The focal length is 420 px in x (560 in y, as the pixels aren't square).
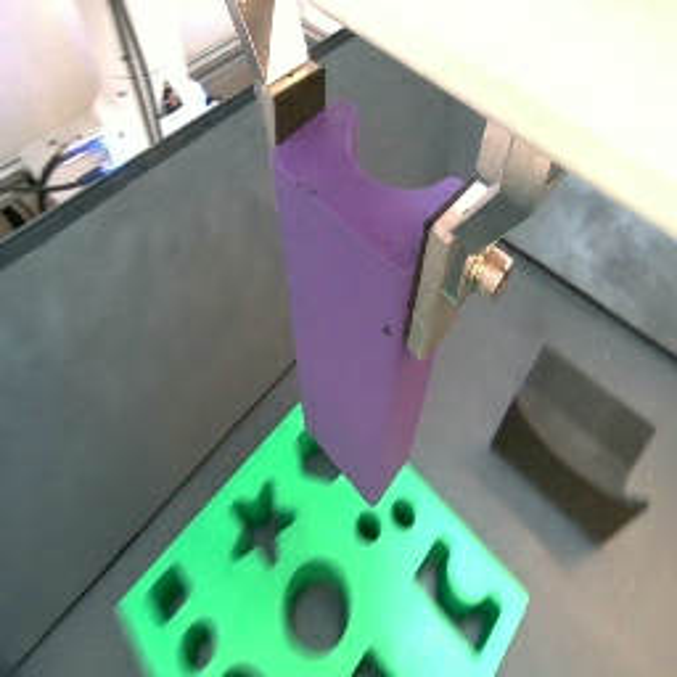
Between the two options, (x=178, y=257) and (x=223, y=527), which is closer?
(x=223, y=527)

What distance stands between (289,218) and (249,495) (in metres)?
0.254

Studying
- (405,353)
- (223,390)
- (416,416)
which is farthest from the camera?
(223,390)

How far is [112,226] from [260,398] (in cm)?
19.3

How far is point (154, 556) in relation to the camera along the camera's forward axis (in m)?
0.383

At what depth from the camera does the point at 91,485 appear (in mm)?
367

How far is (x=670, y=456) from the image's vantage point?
1.419 ft

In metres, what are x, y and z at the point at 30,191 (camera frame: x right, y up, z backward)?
(-0.439, 0.164, -0.599)

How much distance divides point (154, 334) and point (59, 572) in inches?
6.81

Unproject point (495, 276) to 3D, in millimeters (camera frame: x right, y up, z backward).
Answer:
(42, 12, -105)

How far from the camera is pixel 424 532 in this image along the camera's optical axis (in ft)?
1.135

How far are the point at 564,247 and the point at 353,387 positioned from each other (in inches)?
18.58

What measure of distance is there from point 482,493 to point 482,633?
104 millimetres

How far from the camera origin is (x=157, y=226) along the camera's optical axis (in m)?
0.396

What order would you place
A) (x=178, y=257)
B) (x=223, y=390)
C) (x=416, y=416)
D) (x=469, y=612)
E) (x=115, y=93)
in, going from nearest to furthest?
(x=416, y=416) → (x=469, y=612) → (x=178, y=257) → (x=223, y=390) → (x=115, y=93)

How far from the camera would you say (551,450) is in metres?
0.376

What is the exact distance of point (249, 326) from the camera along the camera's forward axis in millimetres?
449

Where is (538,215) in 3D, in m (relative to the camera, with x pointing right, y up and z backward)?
(0.278, 0.127, -0.552)

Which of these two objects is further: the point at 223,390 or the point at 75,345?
the point at 223,390

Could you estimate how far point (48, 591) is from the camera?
35.0 centimetres

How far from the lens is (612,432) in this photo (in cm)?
42.5

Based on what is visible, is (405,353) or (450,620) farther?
(450,620)

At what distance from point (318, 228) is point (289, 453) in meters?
0.262
